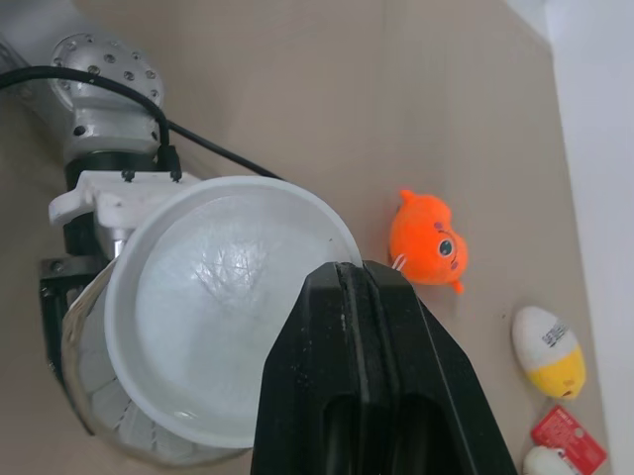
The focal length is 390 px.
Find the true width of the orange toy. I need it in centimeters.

7.4

